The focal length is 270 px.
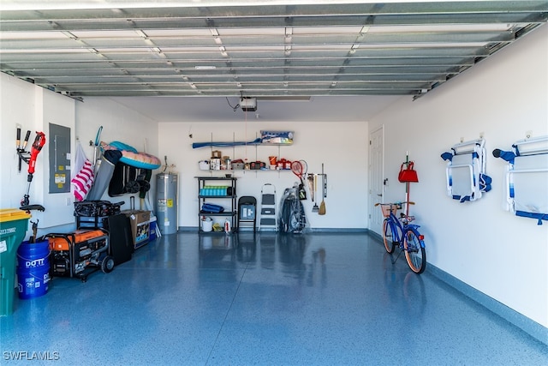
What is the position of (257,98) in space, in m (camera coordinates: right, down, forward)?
(-0.29, -1.46, 4.73)

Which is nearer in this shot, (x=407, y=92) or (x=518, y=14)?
(x=518, y=14)

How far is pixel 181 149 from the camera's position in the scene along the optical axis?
7.09 metres

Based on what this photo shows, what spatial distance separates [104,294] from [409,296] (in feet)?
11.7

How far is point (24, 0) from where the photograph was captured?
190 cm

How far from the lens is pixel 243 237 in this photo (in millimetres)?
6410

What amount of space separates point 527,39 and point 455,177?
4.92 feet

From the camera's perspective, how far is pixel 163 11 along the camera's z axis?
214cm

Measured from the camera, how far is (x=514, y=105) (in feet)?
8.57

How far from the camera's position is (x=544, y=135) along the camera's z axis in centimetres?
229

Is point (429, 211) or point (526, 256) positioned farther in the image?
point (429, 211)

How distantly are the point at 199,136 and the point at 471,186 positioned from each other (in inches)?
231

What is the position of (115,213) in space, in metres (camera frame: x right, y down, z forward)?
(-2.51, 0.47, 4.34)

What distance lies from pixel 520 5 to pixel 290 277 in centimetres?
354

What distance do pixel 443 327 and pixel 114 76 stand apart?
455 centimetres

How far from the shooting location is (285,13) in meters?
2.11

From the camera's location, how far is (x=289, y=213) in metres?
6.82

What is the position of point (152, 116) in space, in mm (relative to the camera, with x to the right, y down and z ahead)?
(-2821, -1555, 6391)

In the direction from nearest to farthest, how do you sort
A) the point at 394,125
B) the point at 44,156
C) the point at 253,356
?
the point at 253,356, the point at 44,156, the point at 394,125

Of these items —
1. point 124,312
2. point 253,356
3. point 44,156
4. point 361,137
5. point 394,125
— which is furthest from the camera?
point 361,137

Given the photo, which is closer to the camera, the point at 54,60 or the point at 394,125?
the point at 54,60

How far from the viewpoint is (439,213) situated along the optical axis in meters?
3.80

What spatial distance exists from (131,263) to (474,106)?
521 cm
